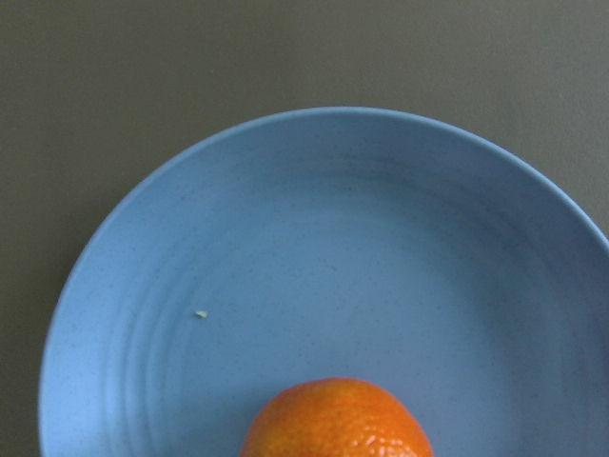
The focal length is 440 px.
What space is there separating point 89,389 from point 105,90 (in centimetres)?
13.0

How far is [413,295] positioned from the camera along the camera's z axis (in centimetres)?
18.2

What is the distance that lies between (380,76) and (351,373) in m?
0.126

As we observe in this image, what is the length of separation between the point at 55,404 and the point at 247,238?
0.098 m

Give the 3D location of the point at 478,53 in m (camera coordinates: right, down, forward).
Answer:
(0.072, -0.072, 0.184)

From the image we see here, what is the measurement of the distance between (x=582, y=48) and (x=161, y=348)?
21.6 cm

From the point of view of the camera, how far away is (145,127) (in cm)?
19.8

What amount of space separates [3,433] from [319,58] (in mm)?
225

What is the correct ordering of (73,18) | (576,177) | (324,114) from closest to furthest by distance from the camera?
(324,114), (576,177), (73,18)

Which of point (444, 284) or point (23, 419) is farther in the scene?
point (23, 419)

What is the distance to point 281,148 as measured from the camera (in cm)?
16.9

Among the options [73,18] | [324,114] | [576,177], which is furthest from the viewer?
[73,18]

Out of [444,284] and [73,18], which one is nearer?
[444,284]

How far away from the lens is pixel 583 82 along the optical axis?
17.9 centimetres

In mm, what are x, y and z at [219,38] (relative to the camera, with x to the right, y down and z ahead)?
(-38, -84, 195)

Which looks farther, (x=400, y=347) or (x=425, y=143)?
(x=400, y=347)

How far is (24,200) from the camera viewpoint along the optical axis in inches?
8.01

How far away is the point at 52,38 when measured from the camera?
20.2cm

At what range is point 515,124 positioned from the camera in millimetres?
182

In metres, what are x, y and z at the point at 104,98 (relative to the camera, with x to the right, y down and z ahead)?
(-0.092, -0.058, 0.200)

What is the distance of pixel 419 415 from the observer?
0.182 meters

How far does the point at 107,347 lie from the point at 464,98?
0.596 feet

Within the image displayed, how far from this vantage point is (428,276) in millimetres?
182
